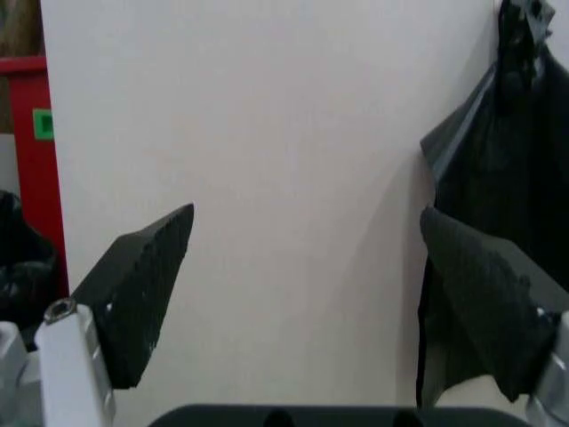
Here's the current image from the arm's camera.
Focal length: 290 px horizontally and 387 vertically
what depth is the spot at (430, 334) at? about 0.37 m
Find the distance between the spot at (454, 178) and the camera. about 0.34 m
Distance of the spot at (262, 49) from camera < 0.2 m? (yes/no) no
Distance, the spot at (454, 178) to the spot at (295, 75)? about 0.22 m
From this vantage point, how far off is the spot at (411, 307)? about 0.42 m
